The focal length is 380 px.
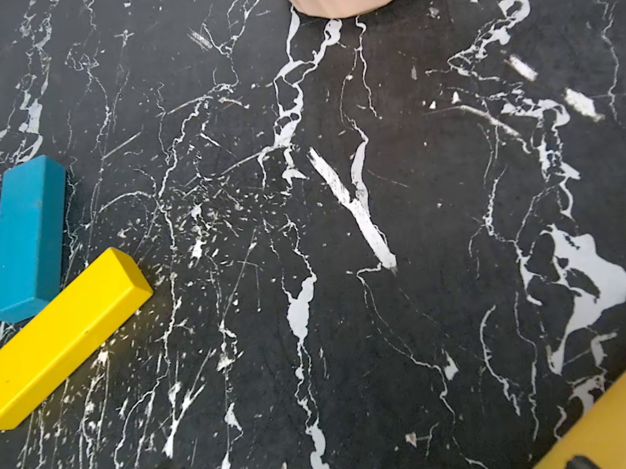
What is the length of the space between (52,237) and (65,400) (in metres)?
0.087

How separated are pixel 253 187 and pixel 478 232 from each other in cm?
12.1

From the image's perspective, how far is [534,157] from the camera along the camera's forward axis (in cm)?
16.8

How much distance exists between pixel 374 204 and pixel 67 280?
177 millimetres

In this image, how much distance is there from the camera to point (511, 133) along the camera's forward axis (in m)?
0.176

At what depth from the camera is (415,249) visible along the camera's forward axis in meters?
0.172

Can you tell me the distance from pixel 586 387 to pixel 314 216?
0.138 meters

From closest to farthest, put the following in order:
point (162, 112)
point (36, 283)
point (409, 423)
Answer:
point (409, 423)
point (36, 283)
point (162, 112)

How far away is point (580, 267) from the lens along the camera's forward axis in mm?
143

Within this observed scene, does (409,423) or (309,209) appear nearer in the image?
(409,423)

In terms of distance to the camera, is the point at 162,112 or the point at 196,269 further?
the point at 162,112

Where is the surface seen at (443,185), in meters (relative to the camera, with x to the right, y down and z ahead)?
(0.063, -0.022, 0.179)

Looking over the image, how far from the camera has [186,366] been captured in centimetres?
19.2

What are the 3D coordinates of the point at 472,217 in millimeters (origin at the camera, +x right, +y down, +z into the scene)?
(74, -7, 168)

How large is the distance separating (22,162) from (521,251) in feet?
1.041

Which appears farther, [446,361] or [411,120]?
[411,120]

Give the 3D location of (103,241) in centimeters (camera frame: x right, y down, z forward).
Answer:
(-11.6, 0.5, 24.2)

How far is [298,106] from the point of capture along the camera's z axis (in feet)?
0.754

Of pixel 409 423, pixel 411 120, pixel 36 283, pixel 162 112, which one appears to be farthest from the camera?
pixel 162 112

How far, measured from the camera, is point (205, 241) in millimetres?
216

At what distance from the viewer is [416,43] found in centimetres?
21.8

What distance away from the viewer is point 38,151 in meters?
0.295

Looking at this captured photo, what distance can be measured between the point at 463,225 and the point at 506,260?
25 millimetres
